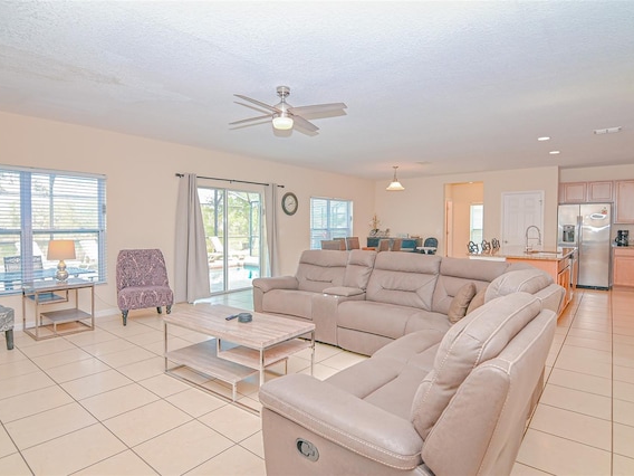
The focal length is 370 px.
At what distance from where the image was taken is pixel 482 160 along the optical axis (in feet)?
23.8

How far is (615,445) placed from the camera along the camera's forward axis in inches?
90.6

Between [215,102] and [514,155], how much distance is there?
5.45 meters

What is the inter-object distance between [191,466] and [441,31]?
3006mm

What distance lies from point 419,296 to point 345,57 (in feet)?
7.86

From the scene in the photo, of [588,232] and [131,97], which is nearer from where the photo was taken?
[131,97]

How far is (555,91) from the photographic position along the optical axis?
3.55m

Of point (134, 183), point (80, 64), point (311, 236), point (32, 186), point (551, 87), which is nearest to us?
point (80, 64)

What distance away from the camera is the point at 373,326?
142 inches

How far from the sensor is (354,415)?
4.64 feet

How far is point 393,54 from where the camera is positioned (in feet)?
9.01

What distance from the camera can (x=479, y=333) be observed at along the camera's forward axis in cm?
126

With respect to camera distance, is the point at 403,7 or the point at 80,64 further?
the point at 80,64

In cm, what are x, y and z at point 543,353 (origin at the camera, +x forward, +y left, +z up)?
(153, -90, -46)

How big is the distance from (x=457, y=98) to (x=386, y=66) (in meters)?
1.15

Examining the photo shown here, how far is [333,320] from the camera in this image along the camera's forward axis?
3.91m

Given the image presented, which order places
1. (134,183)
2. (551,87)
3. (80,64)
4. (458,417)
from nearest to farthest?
(458,417), (80,64), (551,87), (134,183)

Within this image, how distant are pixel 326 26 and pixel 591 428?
308 centimetres

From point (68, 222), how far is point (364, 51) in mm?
4320

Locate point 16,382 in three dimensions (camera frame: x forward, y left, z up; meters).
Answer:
(2.96, 2.45, -1.18)

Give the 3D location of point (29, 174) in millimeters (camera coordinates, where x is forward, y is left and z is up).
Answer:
(4439, 3507, 769)

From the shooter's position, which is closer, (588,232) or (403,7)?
(403,7)

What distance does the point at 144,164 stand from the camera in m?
5.48
